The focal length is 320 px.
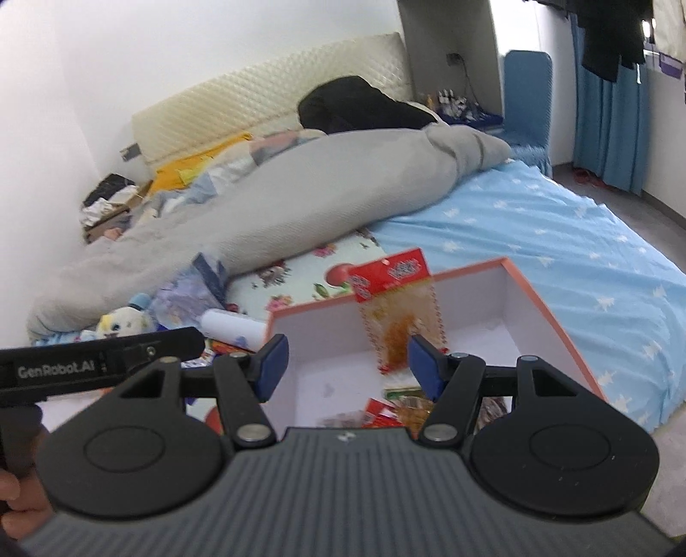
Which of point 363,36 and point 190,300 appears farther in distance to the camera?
point 363,36

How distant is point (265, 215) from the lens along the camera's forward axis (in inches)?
29.52

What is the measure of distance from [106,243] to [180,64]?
1.323 m

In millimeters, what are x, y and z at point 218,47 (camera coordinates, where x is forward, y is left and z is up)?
(1509, 808, 1347)

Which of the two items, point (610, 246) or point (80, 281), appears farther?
point (80, 281)

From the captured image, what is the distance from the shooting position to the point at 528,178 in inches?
31.80

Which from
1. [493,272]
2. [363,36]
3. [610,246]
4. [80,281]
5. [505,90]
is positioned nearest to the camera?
[493,272]

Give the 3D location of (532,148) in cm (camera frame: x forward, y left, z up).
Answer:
(134.3, -93.5, 59.1)

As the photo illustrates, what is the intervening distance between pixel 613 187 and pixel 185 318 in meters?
2.539

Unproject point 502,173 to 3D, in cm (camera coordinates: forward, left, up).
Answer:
(84.8, -46.2, 27.3)

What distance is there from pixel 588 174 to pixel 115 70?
3431 mm

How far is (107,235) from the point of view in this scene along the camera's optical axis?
3.396 feet

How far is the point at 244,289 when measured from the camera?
667mm

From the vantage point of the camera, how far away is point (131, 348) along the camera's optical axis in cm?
11.9

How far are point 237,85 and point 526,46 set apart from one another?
1761mm

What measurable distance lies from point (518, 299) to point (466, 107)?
1832 mm

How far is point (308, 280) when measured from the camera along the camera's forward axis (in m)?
0.644

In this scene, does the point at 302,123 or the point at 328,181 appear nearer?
the point at 328,181

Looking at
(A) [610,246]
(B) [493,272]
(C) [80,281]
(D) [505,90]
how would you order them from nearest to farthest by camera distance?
(B) [493,272]
(A) [610,246]
(C) [80,281]
(D) [505,90]

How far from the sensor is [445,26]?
62.09 inches

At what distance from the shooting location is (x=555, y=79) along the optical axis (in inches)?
58.20

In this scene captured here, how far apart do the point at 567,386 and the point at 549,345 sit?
0.299 metres

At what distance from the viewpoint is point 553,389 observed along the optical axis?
69 mm
